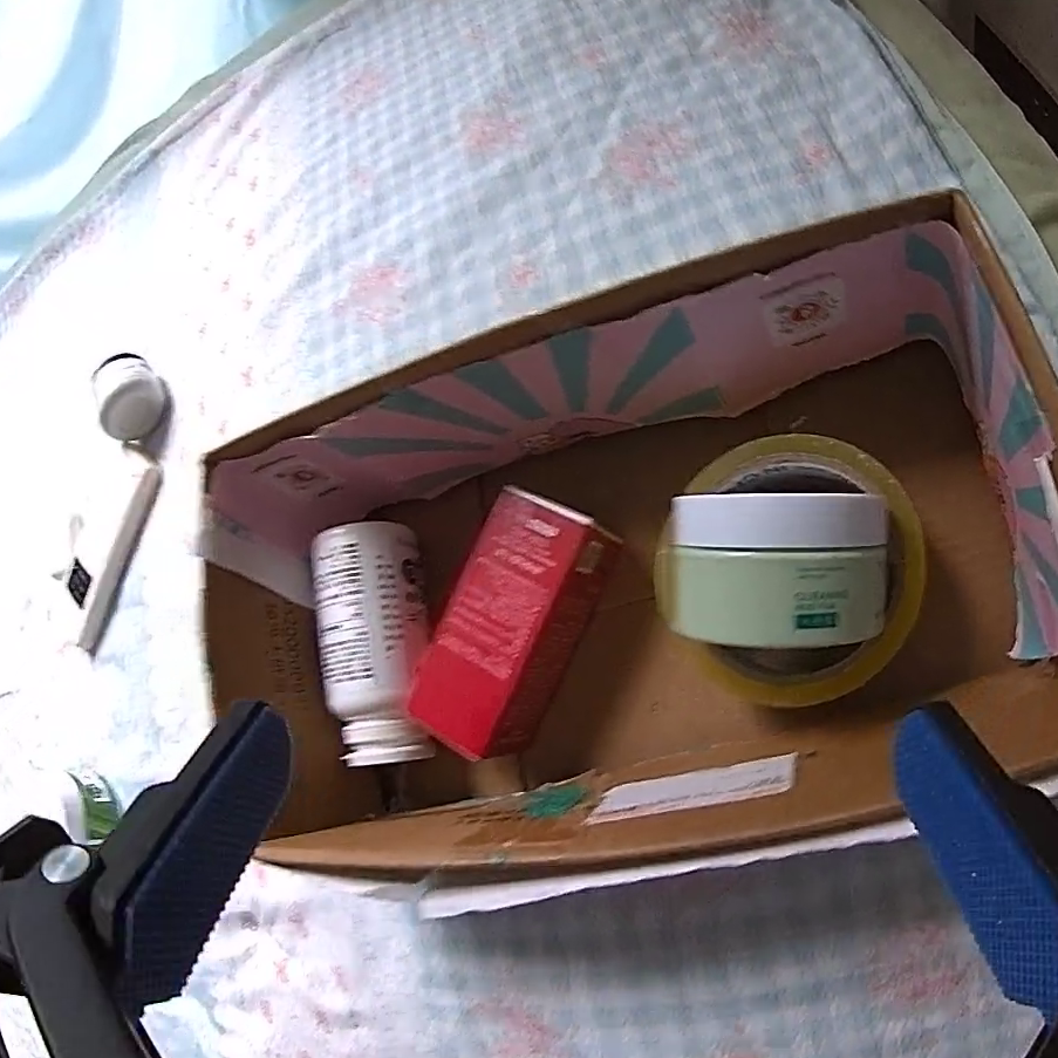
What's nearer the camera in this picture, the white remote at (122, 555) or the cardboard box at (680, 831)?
the cardboard box
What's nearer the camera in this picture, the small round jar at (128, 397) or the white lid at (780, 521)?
the white lid
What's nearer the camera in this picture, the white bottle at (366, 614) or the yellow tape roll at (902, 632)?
the yellow tape roll
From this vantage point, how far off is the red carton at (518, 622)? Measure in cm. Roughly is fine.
roughly 27 cm
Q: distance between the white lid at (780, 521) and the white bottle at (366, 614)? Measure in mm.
roughly 181 mm
